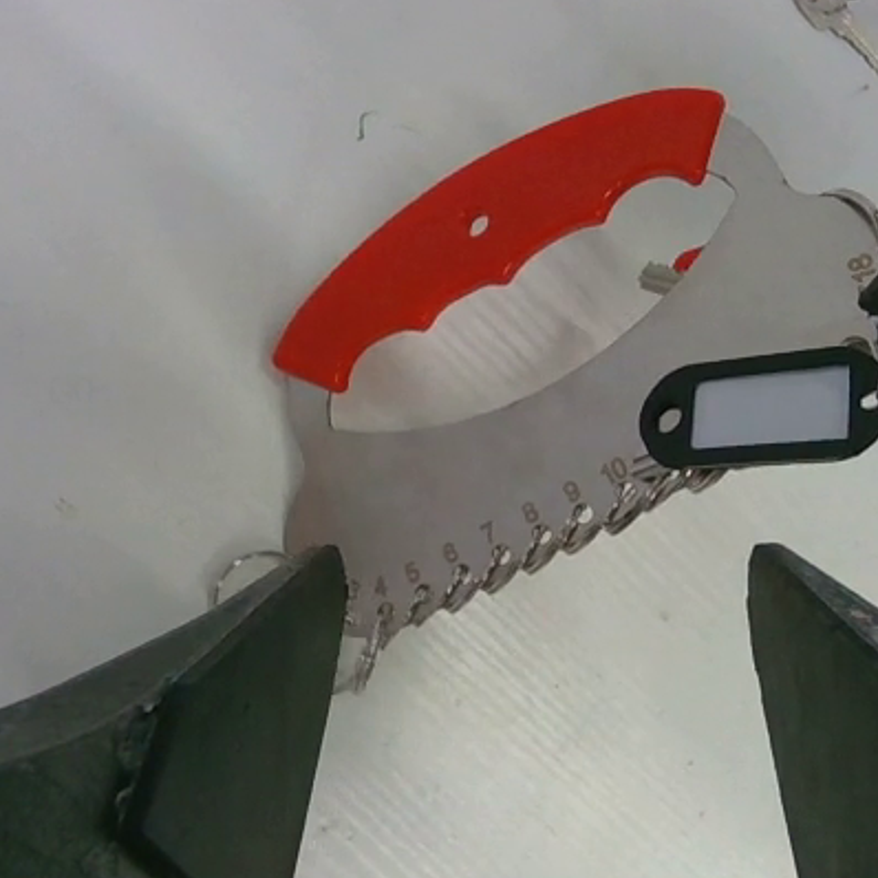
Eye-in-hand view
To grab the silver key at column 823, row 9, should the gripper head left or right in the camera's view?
right

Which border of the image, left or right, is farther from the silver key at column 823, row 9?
left

